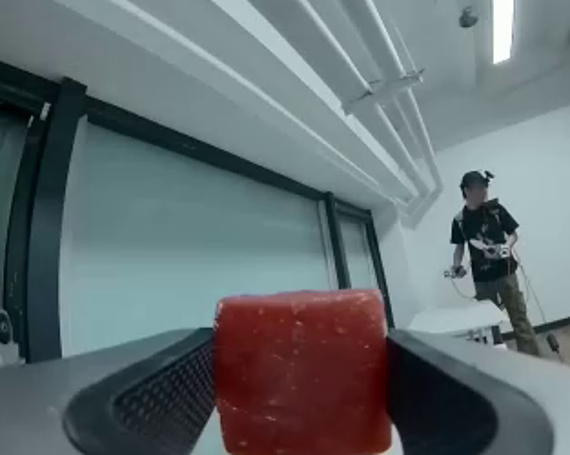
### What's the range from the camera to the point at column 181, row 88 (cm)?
It's about 78.7 cm away.

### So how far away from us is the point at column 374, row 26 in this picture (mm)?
Estimated at 821 mm.

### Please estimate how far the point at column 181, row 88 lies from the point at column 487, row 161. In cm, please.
I'd say 353.4 cm.

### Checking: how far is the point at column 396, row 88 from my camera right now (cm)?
115.1 cm, roughly.

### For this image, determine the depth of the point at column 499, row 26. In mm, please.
Maybe 1567 mm.

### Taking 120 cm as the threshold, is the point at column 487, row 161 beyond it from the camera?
yes

